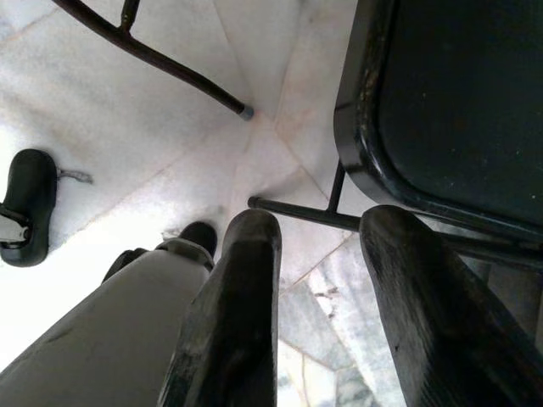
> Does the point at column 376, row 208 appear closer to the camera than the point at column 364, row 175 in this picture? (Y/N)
Y
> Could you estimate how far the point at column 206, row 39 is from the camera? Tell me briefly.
58.3 cm, roughly.
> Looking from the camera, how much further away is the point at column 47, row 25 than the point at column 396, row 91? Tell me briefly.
31.6 cm farther.
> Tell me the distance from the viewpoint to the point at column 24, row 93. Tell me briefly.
Depth: 55.5 cm.
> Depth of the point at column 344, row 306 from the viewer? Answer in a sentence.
The depth is 66.1 cm.
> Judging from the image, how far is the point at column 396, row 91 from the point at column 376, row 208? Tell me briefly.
Around 16.8 cm, point to point.
